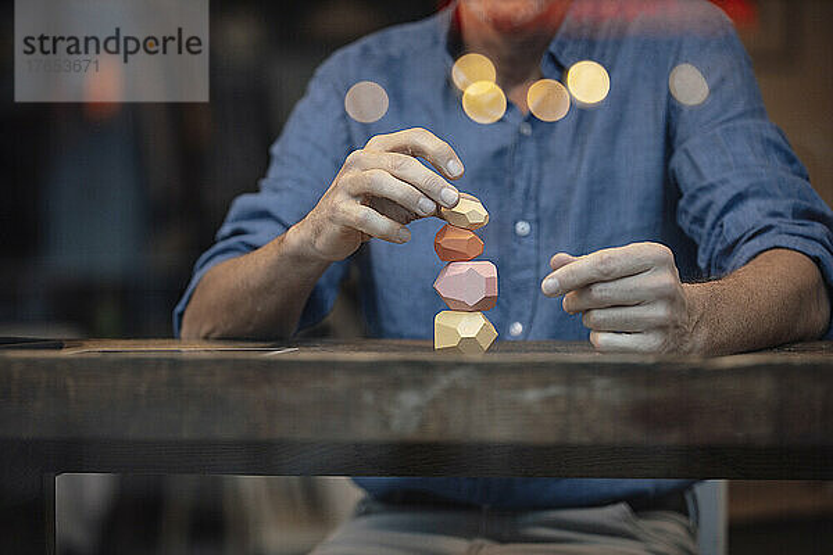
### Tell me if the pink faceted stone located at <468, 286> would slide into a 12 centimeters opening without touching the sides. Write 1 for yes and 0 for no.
1

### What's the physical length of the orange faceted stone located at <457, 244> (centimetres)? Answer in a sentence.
Based on the photo, the length of the orange faceted stone located at <457, 244> is estimated at 4.5 centimeters.

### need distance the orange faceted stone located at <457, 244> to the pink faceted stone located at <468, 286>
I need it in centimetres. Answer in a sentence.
The direct distance between the orange faceted stone located at <457, 244> and the pink faceted stone located at <468, 286> works out to 4.1 centimeters.

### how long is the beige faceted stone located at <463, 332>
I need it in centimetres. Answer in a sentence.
The estimate for the length of the beige faceted stone located at <463, 332> is 5.7 centimeters.

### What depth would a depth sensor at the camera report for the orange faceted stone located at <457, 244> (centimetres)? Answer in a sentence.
The depth of the orange faceted stone located at <457, 244> is 118.3 centimeters.

